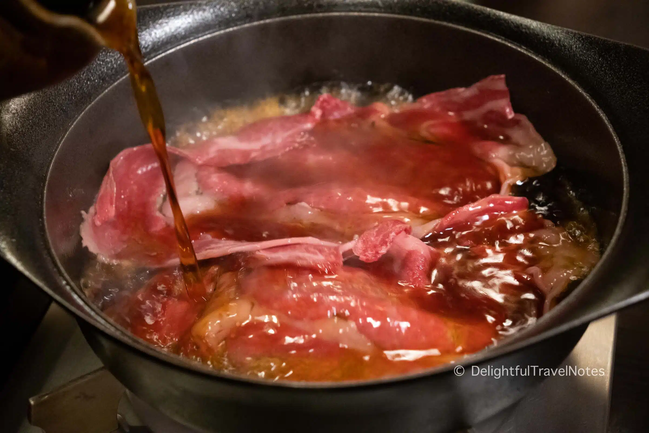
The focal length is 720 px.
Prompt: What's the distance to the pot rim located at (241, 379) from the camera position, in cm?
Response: 28.2 cm

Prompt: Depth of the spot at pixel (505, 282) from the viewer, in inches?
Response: 15.3 in

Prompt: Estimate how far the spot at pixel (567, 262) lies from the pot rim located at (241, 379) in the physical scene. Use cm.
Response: 20.3 cm

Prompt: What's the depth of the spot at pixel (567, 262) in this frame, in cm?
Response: 39.5 cm

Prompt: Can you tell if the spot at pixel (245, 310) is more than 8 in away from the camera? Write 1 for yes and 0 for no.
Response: 1

